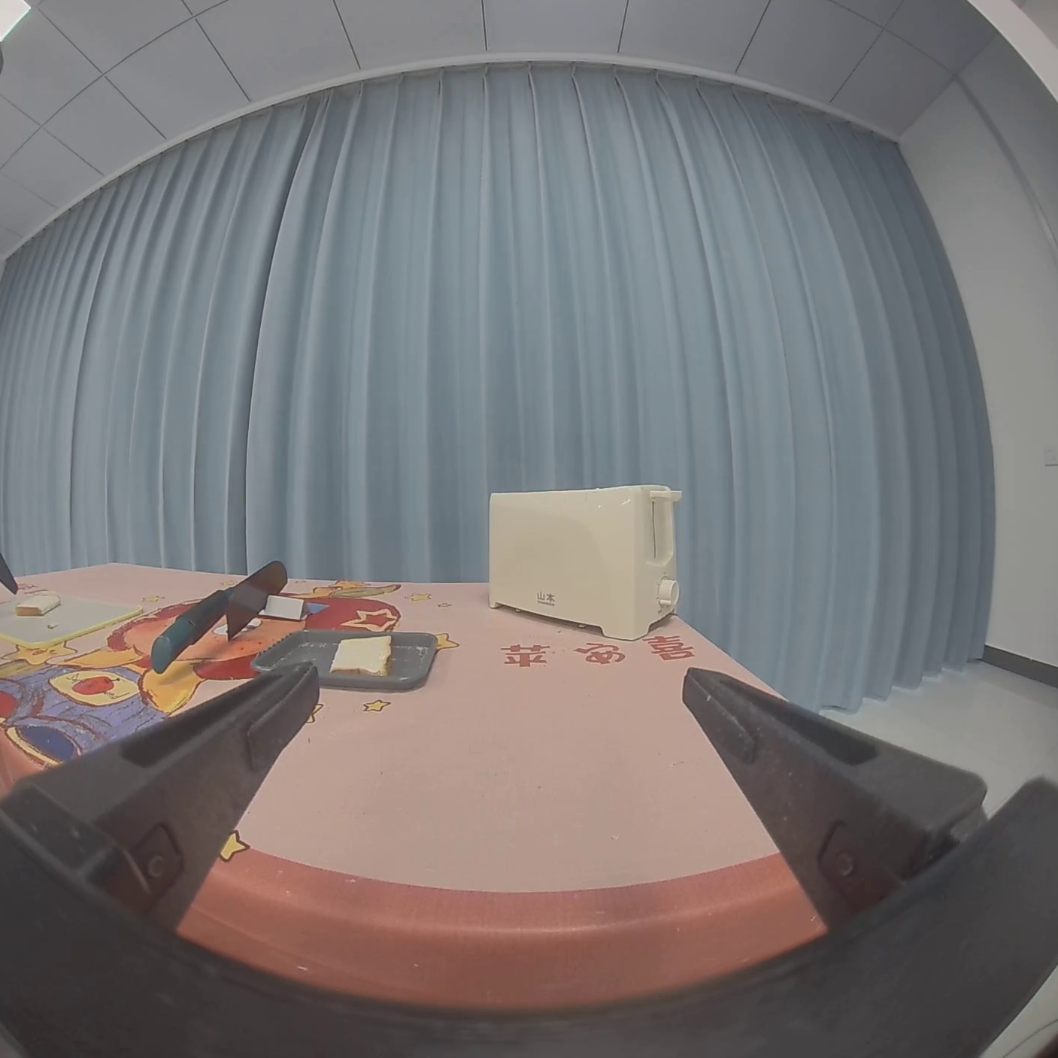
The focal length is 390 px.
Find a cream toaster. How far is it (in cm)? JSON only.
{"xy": [576, 554], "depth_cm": 42.6}
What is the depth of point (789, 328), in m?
1.164
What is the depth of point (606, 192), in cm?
123.3
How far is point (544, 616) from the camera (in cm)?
48.4
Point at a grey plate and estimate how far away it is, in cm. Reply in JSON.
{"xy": [316, 647], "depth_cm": 36.1}
